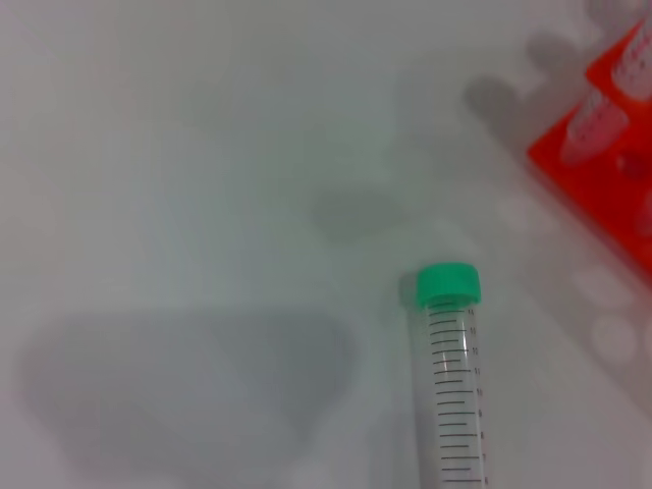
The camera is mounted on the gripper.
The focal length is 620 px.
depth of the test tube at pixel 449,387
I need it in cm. 19.7
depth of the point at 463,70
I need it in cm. 25.6
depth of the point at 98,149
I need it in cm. 22.7
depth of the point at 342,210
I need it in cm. 22.8
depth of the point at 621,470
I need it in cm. 20.4
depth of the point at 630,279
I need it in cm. 22.9
